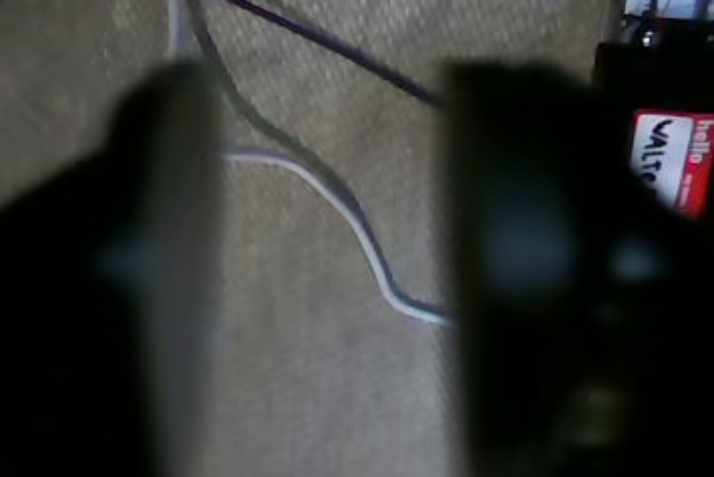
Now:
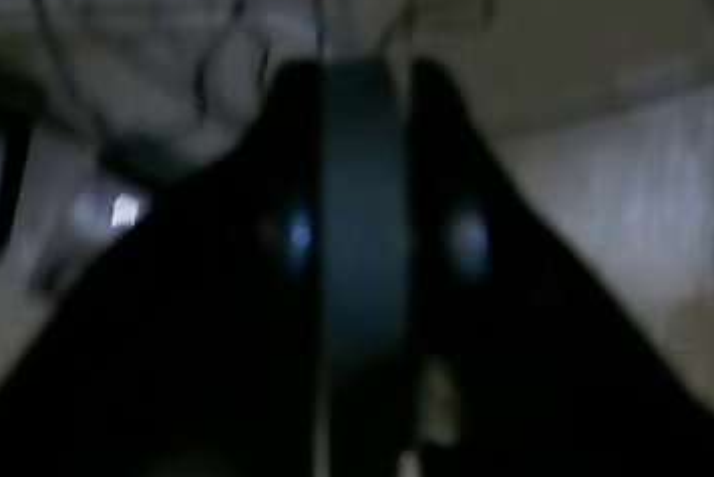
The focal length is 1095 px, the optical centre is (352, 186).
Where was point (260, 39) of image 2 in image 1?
out of view
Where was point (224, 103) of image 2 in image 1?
out of view
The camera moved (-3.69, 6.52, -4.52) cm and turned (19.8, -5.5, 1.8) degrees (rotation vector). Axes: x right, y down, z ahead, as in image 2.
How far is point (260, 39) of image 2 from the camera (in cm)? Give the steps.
Match in image 1: out of view, so can't triangulate
Depth ~ 68.0 cm
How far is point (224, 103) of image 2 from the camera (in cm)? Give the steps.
Match in image 1: out of view, so can't triangulate
Depth ~ 69.7 cm
